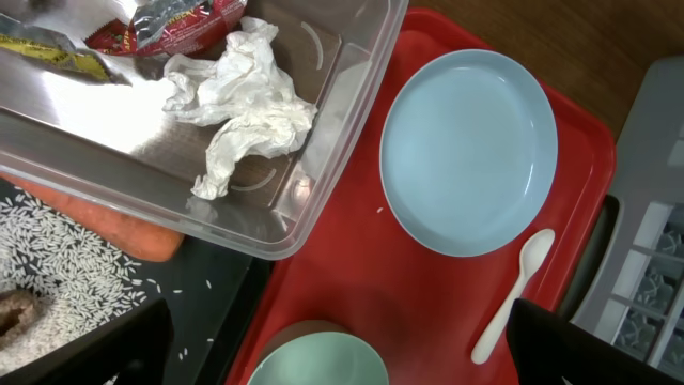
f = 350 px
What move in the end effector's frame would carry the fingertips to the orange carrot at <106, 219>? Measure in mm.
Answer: Left 154 mm, down 43 mm, forward 124 mm.
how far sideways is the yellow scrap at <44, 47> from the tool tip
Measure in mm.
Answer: Left 167 mm.
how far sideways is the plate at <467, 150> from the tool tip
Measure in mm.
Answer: Right 119 mm.
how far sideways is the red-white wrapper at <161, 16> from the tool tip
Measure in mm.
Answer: Left 108 mm.
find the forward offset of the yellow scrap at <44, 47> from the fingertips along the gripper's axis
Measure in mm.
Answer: 138 mm.
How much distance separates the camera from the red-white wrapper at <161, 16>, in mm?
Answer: 206 mm.
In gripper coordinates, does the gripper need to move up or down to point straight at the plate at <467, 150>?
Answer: Down.
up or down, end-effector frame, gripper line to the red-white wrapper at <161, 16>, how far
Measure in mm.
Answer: Up 77 mm.
